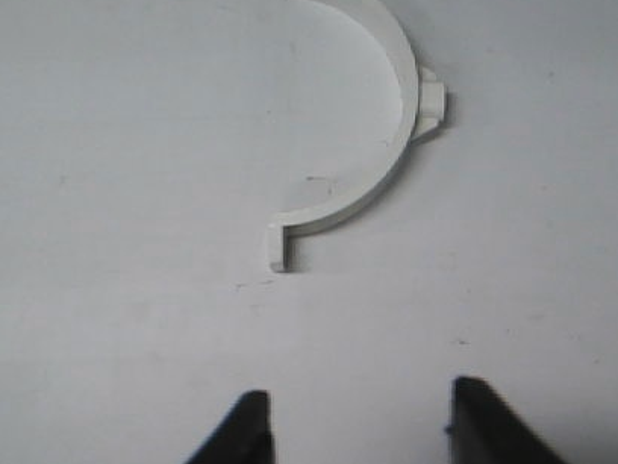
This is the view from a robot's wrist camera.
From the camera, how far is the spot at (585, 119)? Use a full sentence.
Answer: In this image, the depth of the spot at (585, 119) is roughly 33.0 cm.
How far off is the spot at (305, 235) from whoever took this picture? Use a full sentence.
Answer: The distance from the camera to the spot at (305, 235) is 32.5 cm.
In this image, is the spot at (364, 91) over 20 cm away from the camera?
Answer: yes
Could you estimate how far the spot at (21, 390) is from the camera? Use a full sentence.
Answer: From where the picture was taken, the spot at (21, 390) is about 31.6 cm away.
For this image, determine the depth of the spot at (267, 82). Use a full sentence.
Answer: The z-distance from the camera to the spot at (267, 82) is 34.4 cm.
